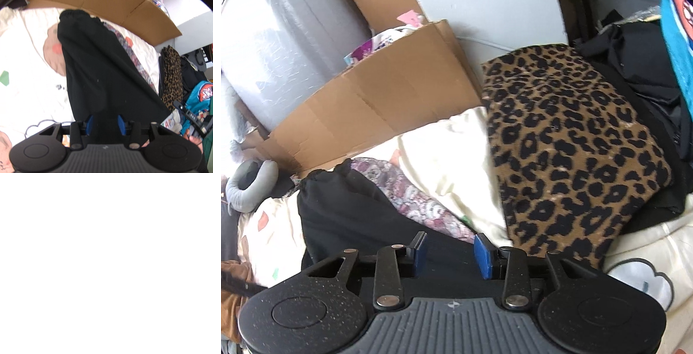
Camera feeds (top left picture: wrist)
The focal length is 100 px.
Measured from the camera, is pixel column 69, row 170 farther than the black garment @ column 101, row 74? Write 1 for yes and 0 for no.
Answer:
0
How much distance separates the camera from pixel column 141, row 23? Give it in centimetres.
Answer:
34.4 centimetres.
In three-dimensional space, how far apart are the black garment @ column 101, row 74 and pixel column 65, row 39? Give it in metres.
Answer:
0.142 metres.
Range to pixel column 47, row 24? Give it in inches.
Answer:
8.4 inches.
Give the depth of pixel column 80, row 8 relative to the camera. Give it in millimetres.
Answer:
305 millimetres.
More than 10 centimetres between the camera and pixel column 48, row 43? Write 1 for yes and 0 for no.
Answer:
1
